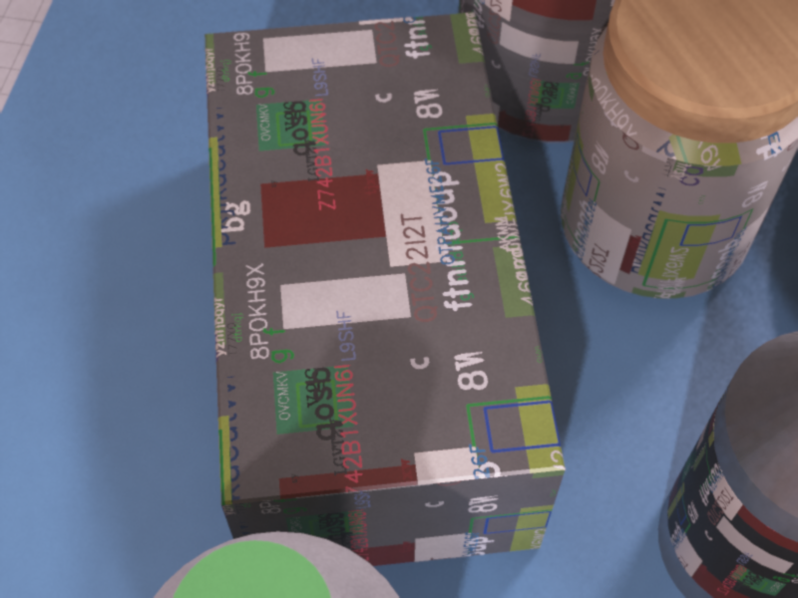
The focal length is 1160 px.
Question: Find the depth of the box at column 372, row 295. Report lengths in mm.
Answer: Approximately 332 millimetres.

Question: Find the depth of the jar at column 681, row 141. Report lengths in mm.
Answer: Approximately 335 millimetres.

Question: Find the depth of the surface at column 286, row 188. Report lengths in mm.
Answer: Approximately 351 millimetres.

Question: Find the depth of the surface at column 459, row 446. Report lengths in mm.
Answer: Approximately 308 millimetres.

